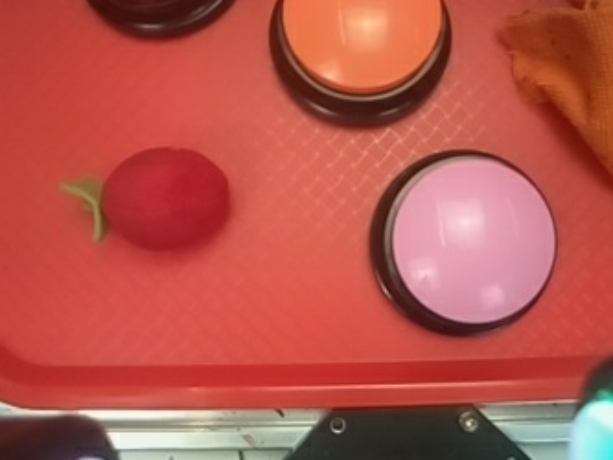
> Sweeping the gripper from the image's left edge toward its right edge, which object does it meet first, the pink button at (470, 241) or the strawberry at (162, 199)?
the strawberry
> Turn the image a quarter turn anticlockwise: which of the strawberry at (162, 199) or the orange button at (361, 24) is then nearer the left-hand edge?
the orange button
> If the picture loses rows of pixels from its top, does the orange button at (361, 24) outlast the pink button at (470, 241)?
no
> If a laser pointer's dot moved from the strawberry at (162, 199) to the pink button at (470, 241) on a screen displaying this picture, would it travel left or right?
right
